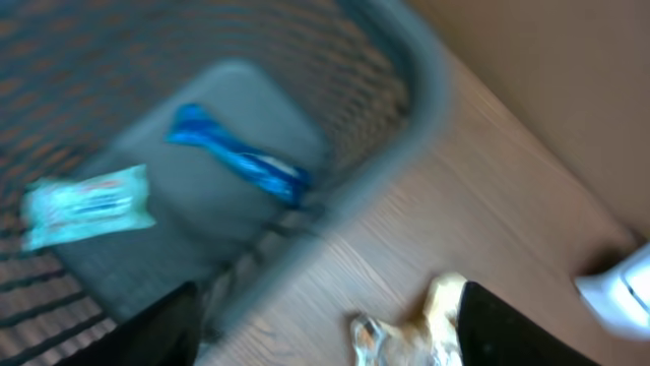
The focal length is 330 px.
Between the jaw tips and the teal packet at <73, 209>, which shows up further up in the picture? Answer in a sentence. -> The teal packet at <73, 209> is further up in the picture.
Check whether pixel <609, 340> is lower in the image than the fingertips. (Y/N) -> Y.
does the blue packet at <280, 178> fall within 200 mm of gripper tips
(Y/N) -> N.
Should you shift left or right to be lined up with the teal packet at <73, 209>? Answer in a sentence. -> To bring the tool in line with the teal packet at <73, 209>, nudge it left.
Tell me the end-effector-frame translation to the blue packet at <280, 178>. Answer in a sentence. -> You'd move 60 mm to the left, 115 mm down and 328 mm forward.
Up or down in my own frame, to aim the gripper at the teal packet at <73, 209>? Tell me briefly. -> Move the gripper down.
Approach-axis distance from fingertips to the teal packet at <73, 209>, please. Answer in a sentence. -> The remaining forward travel before the fingers are even with the teal packet at <73, 209> is 270 mm.
